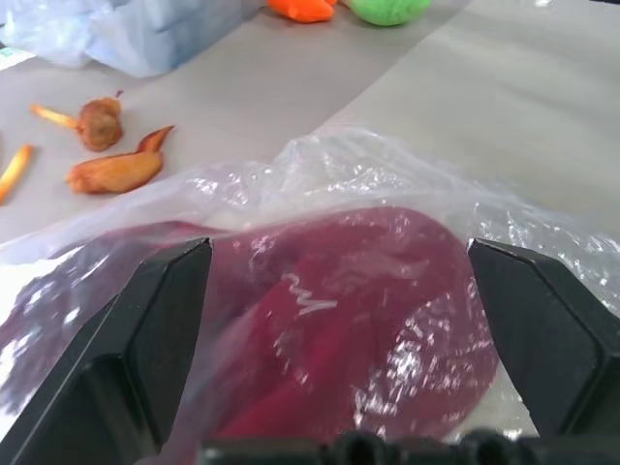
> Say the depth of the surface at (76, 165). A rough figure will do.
26 centimetres.
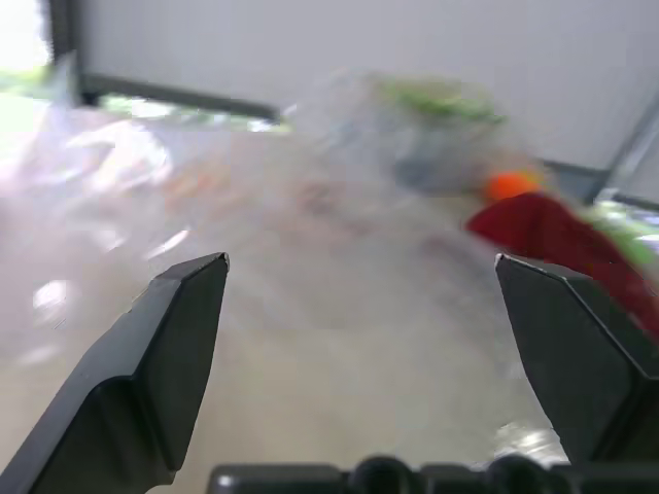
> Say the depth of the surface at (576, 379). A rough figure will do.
7 centimetres.
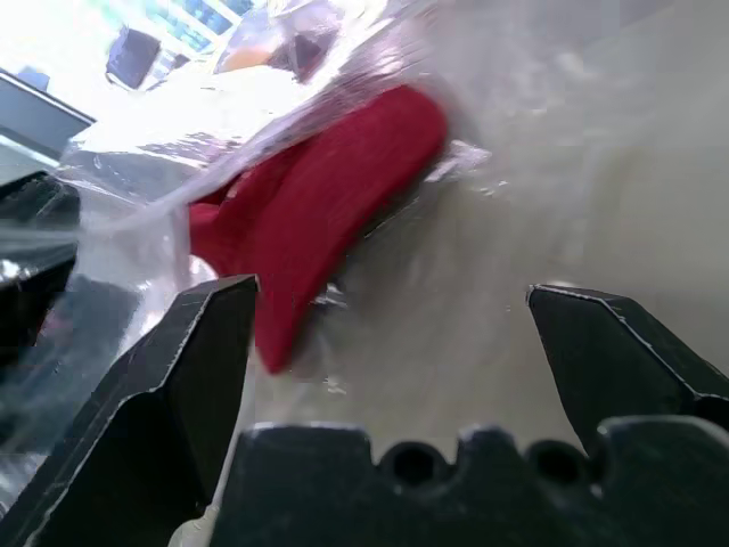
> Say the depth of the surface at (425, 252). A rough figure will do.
15 centimetres.
